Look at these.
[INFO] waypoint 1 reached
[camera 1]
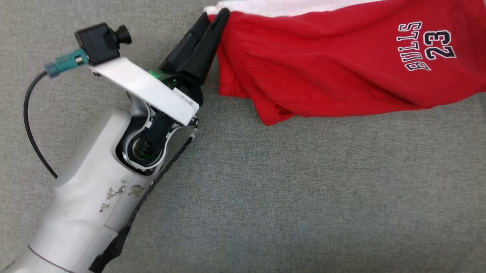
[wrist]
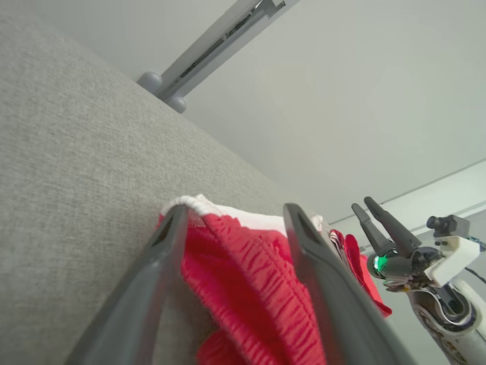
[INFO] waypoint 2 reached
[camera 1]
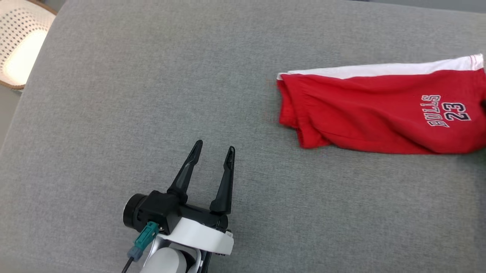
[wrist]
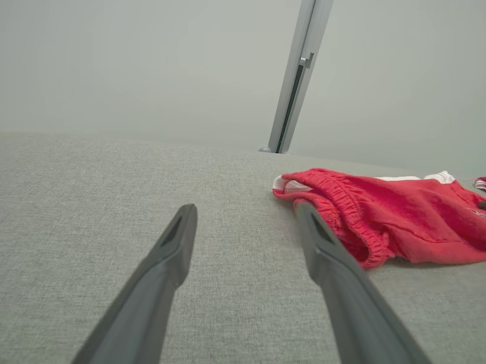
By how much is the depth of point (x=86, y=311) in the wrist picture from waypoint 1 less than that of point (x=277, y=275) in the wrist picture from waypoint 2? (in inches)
4.4 inches

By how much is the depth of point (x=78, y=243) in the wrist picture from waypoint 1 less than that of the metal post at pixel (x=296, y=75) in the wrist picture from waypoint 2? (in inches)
22.2 inches

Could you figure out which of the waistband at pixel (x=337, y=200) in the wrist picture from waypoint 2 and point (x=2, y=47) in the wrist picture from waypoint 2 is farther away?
point (x=2, y=47) in the wrist picture from waypoint 2

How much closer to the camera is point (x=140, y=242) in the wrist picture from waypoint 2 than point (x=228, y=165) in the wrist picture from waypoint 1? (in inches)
2.6 inches

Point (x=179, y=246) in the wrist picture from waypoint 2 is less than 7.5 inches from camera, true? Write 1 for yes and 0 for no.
1

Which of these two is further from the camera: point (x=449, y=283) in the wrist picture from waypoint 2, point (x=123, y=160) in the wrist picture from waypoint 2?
point (x=123, y=160) in the wrist picture from waypoint 2

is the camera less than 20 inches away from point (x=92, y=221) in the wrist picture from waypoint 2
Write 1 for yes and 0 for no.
1

